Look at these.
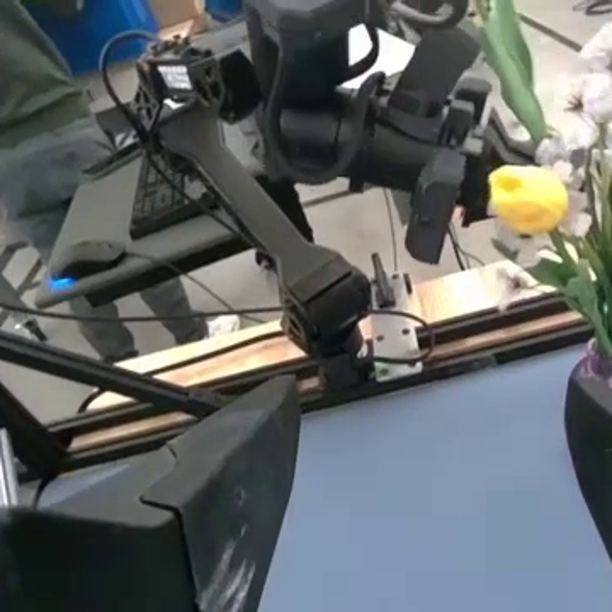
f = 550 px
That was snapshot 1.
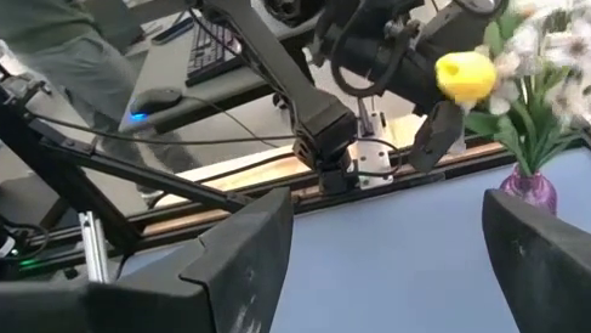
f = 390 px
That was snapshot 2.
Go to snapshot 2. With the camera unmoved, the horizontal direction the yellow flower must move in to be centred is left.
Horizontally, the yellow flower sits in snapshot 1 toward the right.
